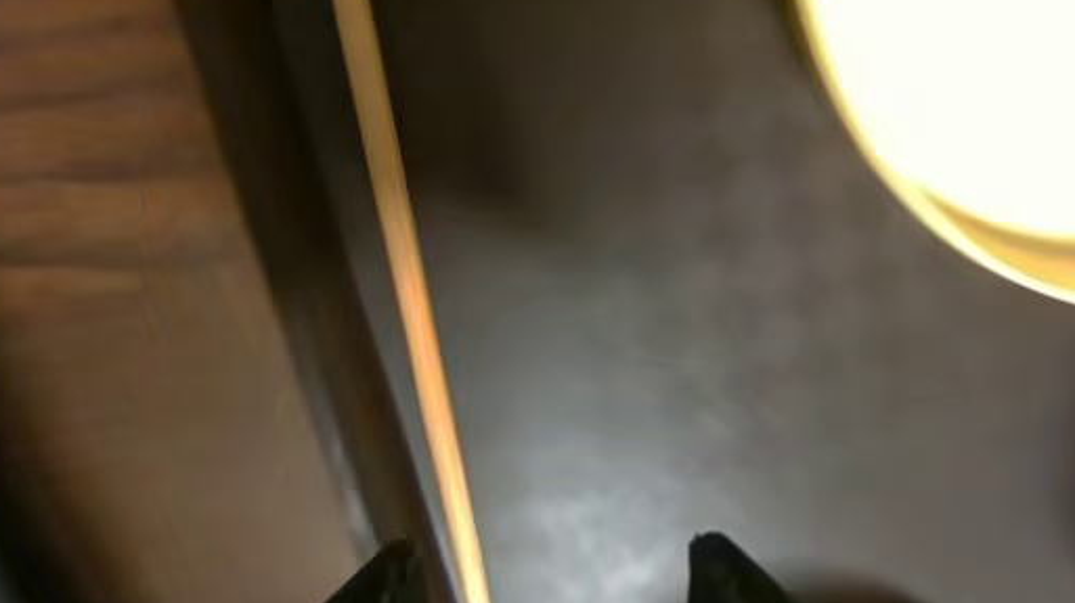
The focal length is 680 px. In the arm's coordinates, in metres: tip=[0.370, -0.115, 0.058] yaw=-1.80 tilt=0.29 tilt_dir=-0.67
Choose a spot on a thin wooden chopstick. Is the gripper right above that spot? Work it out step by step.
Thin wooden chopstick: at (357, 26)
Going straight down, the gripper lands at: (507, 424)
Error right in the picture ≈ -0.030 m
Error up in the picture ≈ 0.085 m
Picture right, in the arm's axes = (cos(yaw), sin(yaw)) = (cos(-1.80), sin(-1.80)) = (-0.227, -0.974)
Picture up, in the arm's axes = (-sin(yaw), cos(yaw)) = (0.974, -0.227)
Move = error right · picture right + error up · picture up = -0.030 · (-0.227, -0.974) + 0.085 · (0.974, -0.227) = (0.090, 0.010) m
New position = tip + move = (0.370, -0.115) + (0.090, 0.010) = (0.460, -0.105) m
Length of the move = √(0.090² + 0.010²) = 0.091 m
Lined up (within 0.02 m)? 0.091 ≥ 0.02, so no
